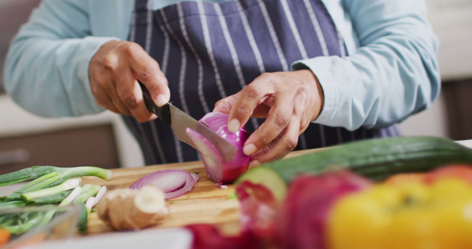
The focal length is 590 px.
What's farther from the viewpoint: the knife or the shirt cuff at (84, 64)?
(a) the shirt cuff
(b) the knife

a

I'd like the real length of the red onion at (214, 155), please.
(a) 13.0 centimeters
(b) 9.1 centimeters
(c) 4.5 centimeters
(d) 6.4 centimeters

b

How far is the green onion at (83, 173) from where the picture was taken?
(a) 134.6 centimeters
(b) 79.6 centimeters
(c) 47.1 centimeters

b

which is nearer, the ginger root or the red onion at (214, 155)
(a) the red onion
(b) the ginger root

b

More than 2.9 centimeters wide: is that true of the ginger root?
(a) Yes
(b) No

a

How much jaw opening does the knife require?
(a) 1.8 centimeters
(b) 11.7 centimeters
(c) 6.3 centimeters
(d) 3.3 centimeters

d

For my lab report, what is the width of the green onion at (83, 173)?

1.3 centimeters

